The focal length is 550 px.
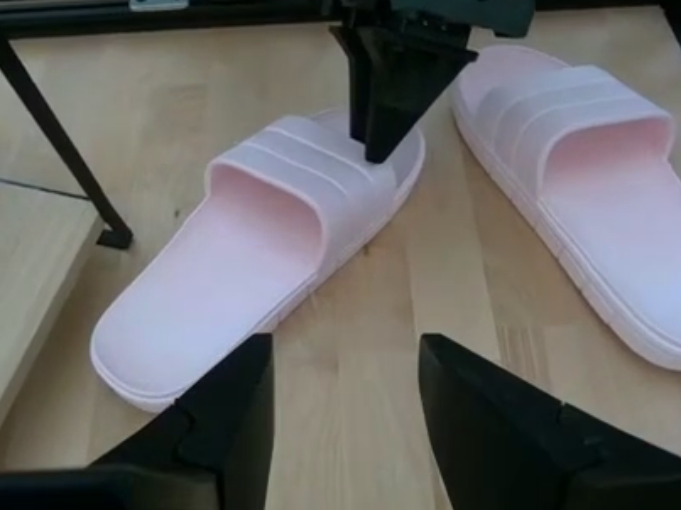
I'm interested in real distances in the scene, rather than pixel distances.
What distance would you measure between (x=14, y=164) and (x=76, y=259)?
0.148 m

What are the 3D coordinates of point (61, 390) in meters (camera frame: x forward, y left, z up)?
(0.309, 0.165, -0.080)

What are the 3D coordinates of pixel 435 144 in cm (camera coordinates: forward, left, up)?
(40.3, -6.8, 8.0)

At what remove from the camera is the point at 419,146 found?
15.07 inches

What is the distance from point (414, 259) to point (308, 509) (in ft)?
0.531

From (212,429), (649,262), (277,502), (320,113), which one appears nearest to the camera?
(212,429)

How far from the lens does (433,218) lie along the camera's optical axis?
14.62 inches

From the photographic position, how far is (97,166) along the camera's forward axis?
1.284 feet

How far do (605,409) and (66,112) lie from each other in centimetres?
42.8

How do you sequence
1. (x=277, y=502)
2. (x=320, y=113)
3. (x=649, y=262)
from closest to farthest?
(x=277, y=502), (x=649, y=262), (x=320, y=113)

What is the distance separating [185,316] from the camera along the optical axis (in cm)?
30.8

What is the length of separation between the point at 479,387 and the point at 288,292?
24.1 cm

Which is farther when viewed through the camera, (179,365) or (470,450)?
(179,365)

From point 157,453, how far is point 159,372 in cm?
25.0

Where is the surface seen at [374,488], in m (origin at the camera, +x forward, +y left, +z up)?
(0.287, -0.017, -0.123)

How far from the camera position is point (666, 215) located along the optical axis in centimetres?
34.0

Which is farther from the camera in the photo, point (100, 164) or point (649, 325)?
point (100, 164)

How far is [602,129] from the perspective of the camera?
33.7cm

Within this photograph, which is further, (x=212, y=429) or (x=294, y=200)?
(x=294, y=200)

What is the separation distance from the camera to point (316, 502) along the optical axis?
0.283 meters

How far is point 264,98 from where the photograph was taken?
0.427 meters

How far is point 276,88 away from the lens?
1.419 feet

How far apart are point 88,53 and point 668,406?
0.491 metres
